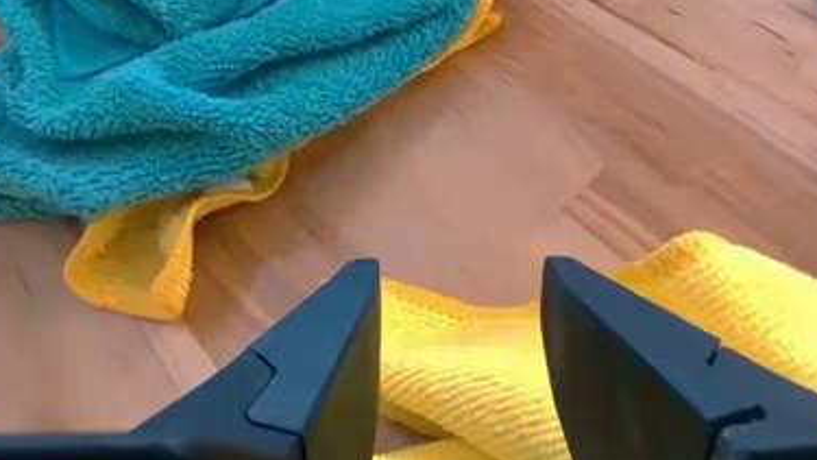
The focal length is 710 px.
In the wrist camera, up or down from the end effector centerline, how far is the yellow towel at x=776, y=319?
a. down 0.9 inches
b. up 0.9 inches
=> a. down 0.9 inches
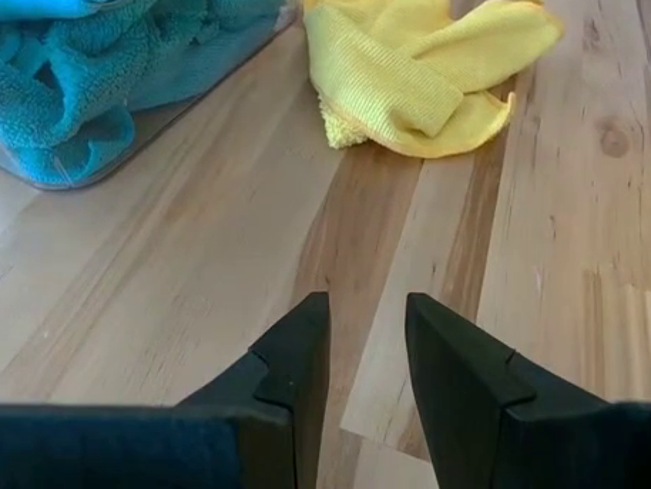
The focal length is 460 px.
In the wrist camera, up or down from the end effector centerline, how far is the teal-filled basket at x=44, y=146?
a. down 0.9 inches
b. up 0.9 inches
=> b. up 0.9 inches
